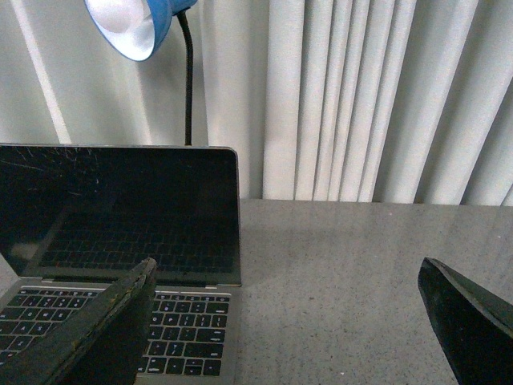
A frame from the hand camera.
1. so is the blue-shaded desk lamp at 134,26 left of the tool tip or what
yes
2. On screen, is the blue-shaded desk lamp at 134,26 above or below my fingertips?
In the image, the blue-shaded desk lamp at 134,26 is above the fingertips.
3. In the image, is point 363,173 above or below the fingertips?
Point 363,173 appears above the fingertips in the image.
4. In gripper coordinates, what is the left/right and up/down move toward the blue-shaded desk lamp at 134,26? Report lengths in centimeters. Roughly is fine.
The gripper should go 15 centimeters left and 6 centimeters up.
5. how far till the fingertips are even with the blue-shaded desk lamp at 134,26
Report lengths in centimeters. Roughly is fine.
34 centimeters along the approach axis.
